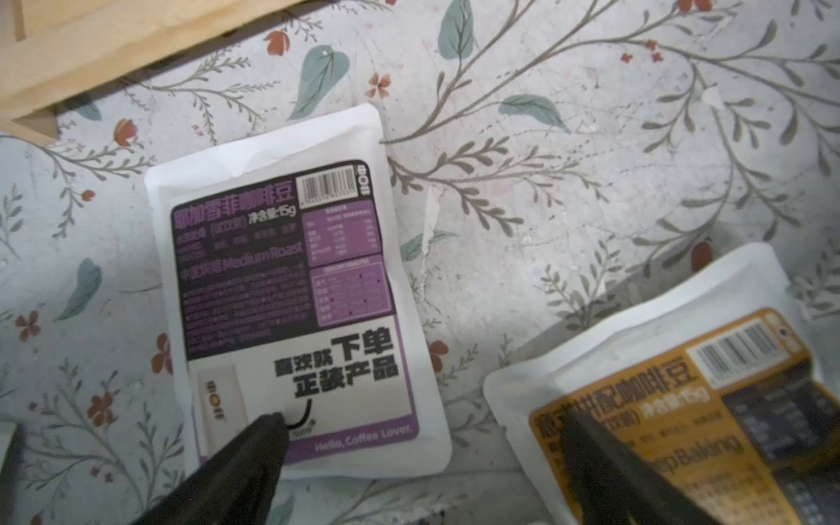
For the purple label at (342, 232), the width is 0.025 m.
